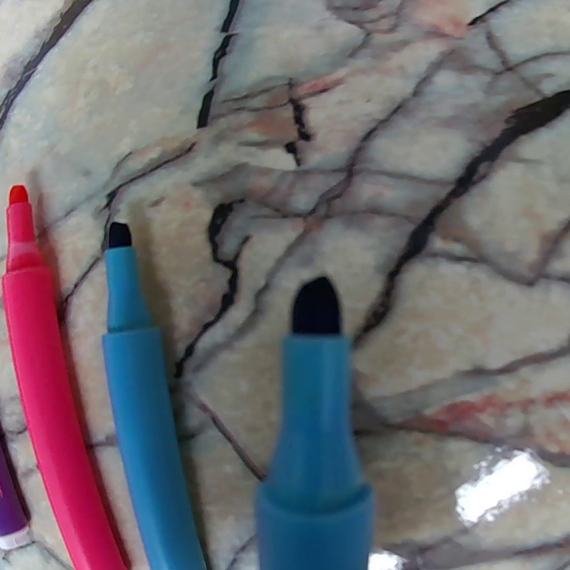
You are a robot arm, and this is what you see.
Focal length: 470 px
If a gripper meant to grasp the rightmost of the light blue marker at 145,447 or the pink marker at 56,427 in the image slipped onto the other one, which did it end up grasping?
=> the pink marker
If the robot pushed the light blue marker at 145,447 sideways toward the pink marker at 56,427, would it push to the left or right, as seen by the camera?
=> left
